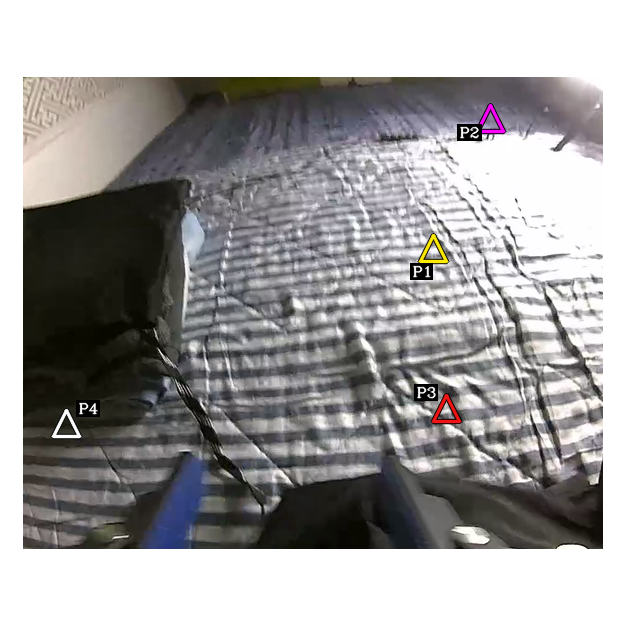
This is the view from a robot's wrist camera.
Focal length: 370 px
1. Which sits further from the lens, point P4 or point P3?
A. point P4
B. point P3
A. point P4
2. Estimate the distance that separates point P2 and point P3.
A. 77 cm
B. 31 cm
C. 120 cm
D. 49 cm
A. 77 cm
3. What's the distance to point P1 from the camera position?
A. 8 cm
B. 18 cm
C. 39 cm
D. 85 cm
C. 39 cm
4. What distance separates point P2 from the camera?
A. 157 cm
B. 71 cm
B. 71 cm
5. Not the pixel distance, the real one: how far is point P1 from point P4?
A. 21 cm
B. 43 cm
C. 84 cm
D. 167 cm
B. 43 cm
